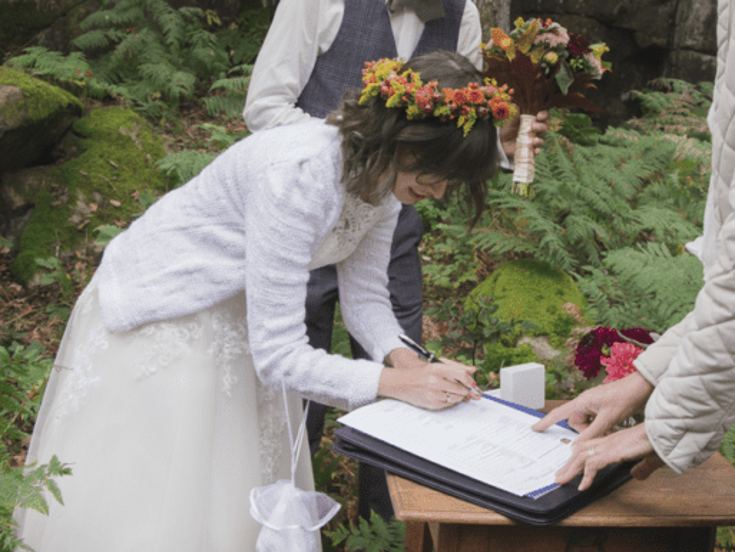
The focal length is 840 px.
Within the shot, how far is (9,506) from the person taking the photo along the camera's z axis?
197cm

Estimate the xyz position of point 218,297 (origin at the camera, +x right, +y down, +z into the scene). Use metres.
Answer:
(-0.38, 0.05, 2.21)

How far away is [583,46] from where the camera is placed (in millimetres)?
2684

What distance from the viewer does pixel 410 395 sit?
2.03m

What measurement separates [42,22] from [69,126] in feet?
5.32

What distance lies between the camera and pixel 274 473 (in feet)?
7.94

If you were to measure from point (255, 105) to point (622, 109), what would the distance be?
20.9ft

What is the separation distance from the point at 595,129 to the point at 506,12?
5.79 feet

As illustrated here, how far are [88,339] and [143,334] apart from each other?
180 mm

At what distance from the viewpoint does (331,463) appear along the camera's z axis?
3.50 meters

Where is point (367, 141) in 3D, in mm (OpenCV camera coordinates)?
(2, -327, 2019)

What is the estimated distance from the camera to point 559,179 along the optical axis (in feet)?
17.3

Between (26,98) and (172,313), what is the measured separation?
12.6ft

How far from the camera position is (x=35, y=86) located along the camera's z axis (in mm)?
5554

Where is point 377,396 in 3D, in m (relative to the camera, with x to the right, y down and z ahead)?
(0.03, 0.29, 2.07)

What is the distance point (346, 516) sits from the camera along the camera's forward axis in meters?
3.54

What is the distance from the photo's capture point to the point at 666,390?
1.52 metres

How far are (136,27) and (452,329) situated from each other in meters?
4.06

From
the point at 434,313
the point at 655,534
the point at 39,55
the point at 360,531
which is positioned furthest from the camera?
the point at 39,55

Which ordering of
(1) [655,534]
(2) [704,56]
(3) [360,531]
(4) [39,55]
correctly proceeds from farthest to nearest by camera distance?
(2) [704,56], (4) [39,55], (3) [360,531], (1) [655,534]

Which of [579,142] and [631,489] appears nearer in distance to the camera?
[631,489]

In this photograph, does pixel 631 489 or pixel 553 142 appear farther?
pixel 553 142

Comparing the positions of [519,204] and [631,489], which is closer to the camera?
[631,489]
